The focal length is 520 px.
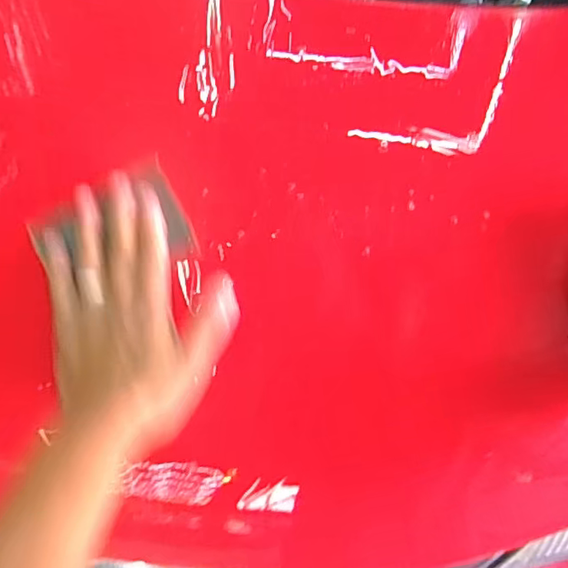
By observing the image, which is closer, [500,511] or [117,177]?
[117,177]

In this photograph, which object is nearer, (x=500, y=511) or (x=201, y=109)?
(x=201, y=109)

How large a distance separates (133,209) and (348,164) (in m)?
0.172

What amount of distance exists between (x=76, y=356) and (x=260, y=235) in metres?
0.162

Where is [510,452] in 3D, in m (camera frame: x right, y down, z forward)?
(0.248, 0.182, 0.556)

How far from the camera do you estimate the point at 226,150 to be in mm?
428

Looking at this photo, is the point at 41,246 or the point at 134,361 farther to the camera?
the point at 41,246

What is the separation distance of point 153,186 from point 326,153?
0.140 meters

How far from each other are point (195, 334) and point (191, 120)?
0.170 meters

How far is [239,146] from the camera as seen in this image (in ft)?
1.396

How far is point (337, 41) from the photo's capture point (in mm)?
414

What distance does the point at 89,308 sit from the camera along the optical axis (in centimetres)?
42.6

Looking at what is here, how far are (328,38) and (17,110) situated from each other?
25.8 centimetres

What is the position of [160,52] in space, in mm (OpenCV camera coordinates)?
(-98, -190, 432)

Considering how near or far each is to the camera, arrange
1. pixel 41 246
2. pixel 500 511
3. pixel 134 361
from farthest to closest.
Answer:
pixel 500 511 > pixel 41 246 > pixel 134 361

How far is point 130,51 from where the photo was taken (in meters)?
0.436

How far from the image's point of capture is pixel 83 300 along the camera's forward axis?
432 mm

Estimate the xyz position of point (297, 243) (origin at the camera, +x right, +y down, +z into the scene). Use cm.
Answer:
(1.3, -3.4, 42.6)

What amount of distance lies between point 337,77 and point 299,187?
0.096m

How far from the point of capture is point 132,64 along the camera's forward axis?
0.435m

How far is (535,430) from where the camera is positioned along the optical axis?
521 mm

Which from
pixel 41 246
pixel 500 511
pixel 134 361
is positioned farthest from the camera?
pixel 500 511

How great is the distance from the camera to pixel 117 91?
1.438 ft
